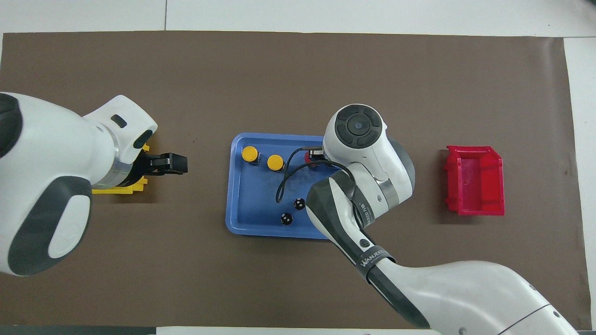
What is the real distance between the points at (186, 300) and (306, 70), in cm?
68.9
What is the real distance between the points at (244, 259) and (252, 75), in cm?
50.2
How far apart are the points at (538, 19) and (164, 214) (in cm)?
117.9
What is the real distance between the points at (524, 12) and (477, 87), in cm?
27.0
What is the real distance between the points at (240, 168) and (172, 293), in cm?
36.1
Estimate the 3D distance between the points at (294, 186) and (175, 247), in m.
0.35
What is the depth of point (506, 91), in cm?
88.1
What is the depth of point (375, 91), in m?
0.88
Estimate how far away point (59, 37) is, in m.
0.91
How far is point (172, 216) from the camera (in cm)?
84.2
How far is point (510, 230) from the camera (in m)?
0.84
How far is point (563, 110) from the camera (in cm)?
87.8
